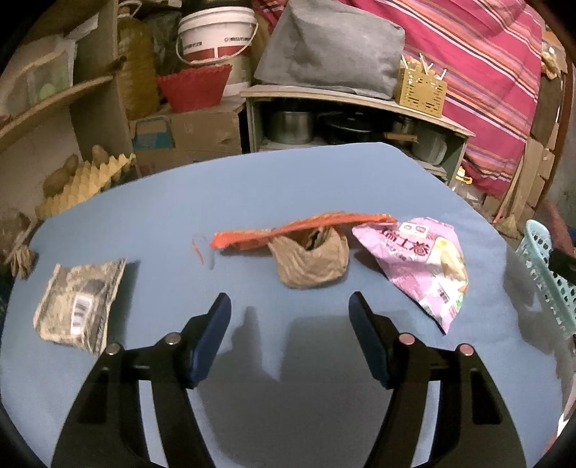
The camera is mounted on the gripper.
> The crumpled brown paper bag seen at 311,261: how wide? Give it in cm. Just the number.
3.2
> Check the length of the crumpled brown paper bag seen at 311,261. Give it in cm. Just the number.
5.2
> Farther one, the pink snack packet seen at 421,263 or the cardboard box seen at 187,137?
cardboard box
> Check which of the crumpled brown paper bag seen at 311,261 and the red bowl seen at 194,86 is farther from the camera.
red bowl
